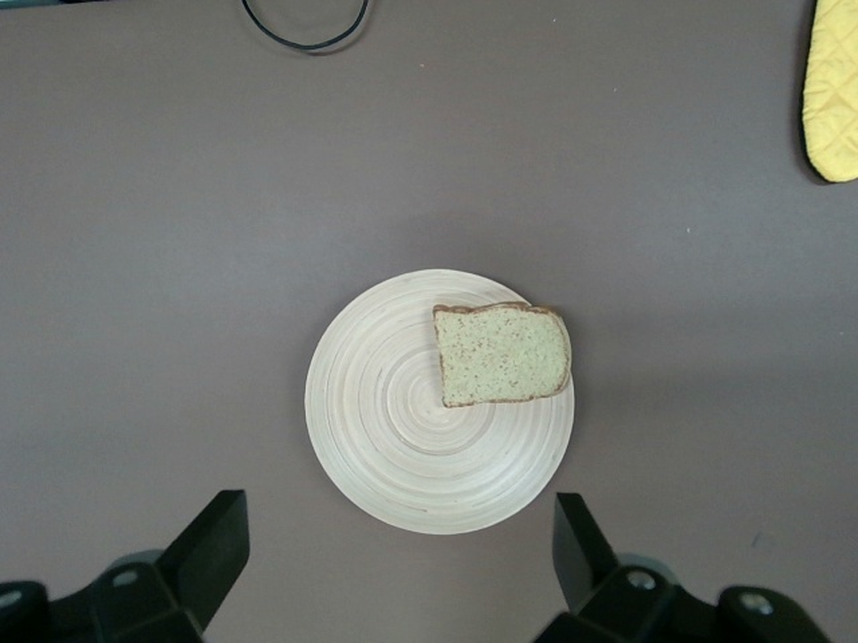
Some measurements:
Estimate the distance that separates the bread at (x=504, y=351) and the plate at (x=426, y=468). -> Around 171 millimetres.
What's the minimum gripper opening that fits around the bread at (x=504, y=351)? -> Around 142 millimetres.
